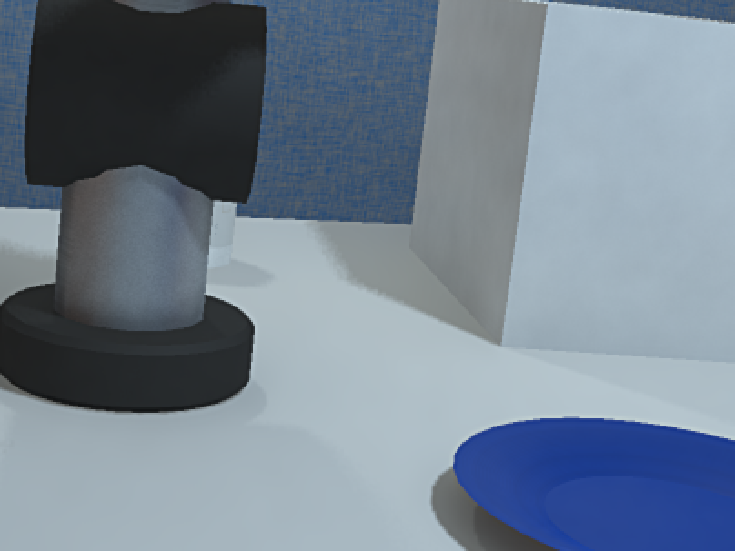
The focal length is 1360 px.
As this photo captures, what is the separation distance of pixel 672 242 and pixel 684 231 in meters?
0.01

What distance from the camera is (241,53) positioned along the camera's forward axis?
66.3 cm

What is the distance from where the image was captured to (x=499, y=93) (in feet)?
3.04

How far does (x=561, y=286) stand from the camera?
2.882ft

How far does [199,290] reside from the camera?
2.346 ft

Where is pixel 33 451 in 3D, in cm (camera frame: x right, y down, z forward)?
(-15.0, 7.9, 60.9)

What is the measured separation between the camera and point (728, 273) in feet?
2.94

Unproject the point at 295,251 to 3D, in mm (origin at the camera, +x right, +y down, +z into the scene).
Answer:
(-58, -19, 1097)

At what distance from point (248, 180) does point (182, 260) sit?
55 millimetres

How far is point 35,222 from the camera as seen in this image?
1091mm

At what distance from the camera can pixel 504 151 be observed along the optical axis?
0.90 meters

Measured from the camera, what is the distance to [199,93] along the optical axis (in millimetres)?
657

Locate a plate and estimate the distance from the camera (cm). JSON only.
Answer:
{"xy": [684, 508], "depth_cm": 62.6}
